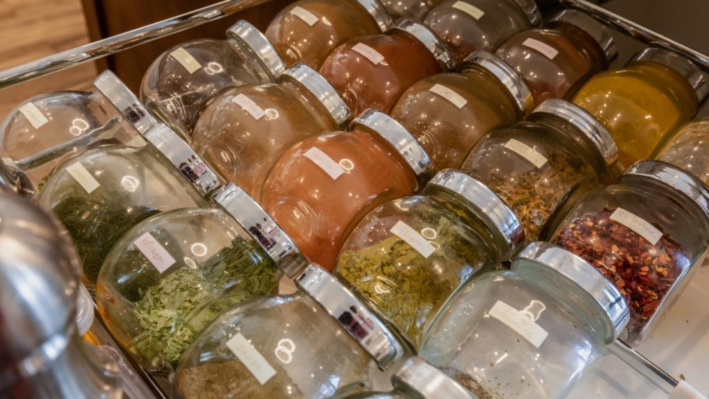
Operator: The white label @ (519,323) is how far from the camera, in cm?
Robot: 35.4
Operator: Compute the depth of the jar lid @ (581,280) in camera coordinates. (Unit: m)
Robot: 0.358
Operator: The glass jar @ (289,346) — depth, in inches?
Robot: 13.4
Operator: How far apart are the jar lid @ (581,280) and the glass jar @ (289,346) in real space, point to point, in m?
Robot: 0.110
